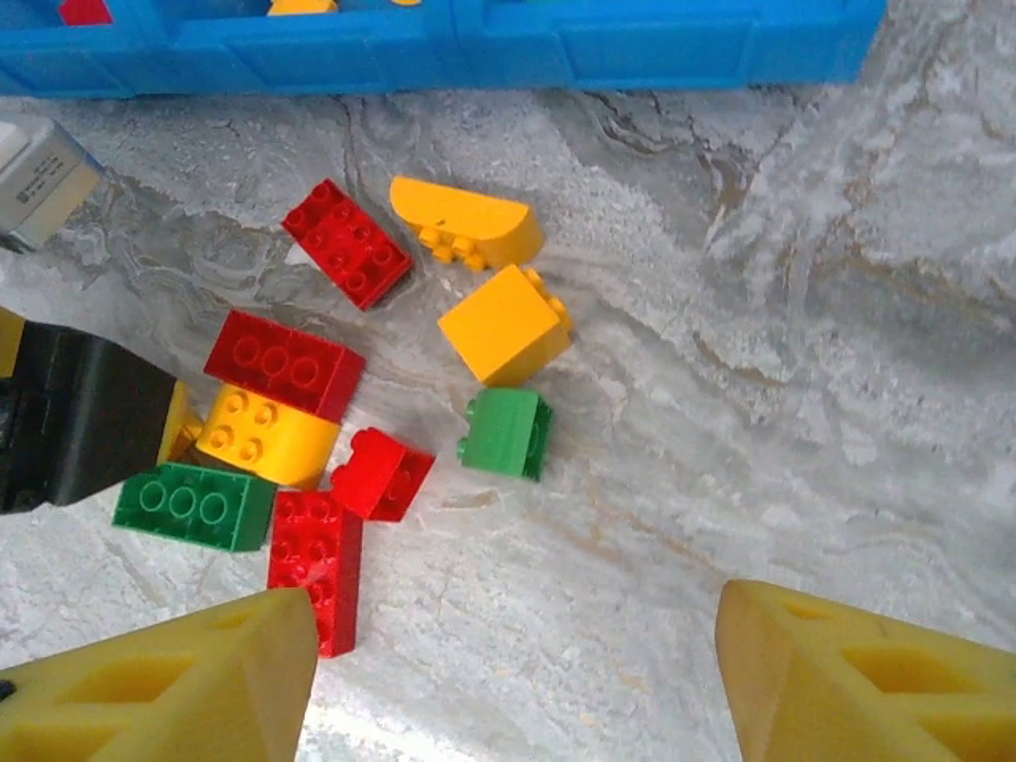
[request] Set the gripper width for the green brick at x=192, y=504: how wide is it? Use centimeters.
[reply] 3.1 centimeters
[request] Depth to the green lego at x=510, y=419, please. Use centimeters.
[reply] 22.9 centimeters
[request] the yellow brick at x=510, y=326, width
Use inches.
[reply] 1.6 inches
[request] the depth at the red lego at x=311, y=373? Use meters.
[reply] 0.264 meters
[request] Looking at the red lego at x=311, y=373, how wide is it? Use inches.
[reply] 1.2 inches
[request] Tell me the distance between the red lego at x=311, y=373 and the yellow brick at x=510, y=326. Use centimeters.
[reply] 9.1 centimeters
